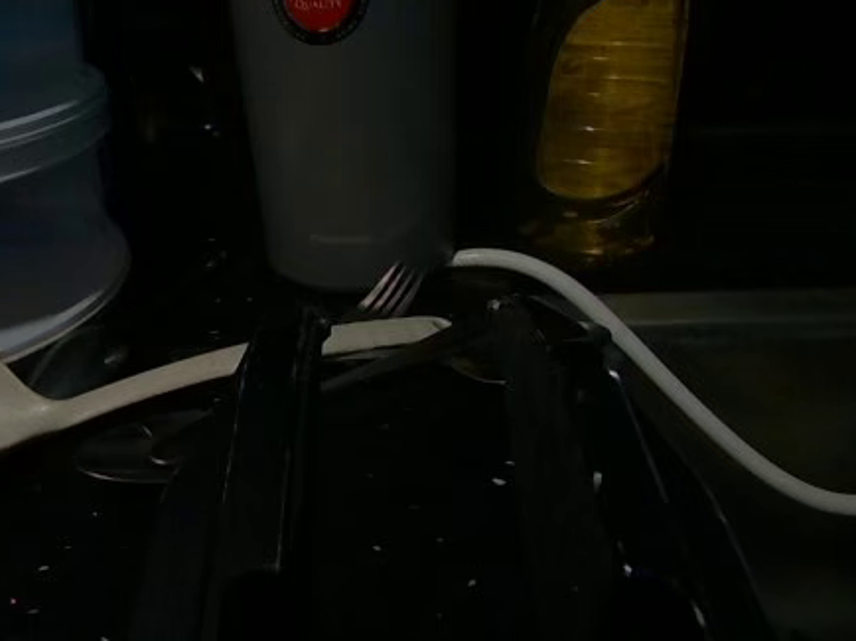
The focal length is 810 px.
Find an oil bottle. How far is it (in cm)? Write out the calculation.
Pixel: (608, 32)
Edge pixels: (532, 34), (683, 48)
Apparent size = sqrt((683 - 532)^2 + (48 - 34)^2) = 152 px
True size: about 8.4 cm
Distance from the camera = focal length * true size / apparent size = 810 * 8.4 / 152 = 44.8 cm
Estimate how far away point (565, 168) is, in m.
0.477
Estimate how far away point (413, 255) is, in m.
0.431
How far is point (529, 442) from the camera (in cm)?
8.4
